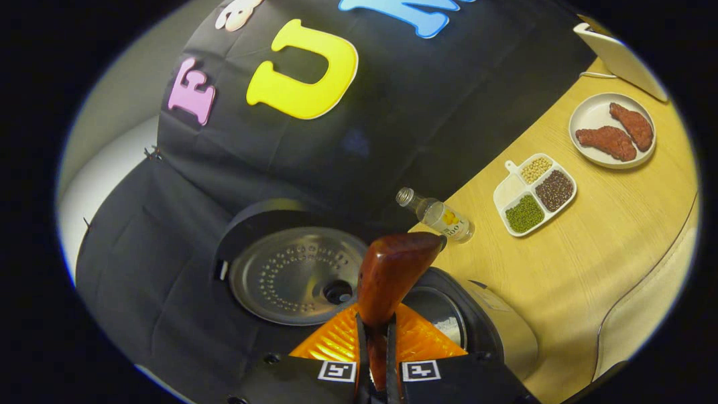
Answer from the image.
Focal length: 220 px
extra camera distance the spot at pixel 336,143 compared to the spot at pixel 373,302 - 48 centimeters
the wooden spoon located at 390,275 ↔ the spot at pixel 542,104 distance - 63 centimeters
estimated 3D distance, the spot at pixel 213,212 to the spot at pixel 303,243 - 77 centimeters
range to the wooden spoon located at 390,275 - 8 centimeters
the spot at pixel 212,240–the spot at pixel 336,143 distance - 64 centimeters
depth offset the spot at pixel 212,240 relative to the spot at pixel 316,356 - 63 centimeters
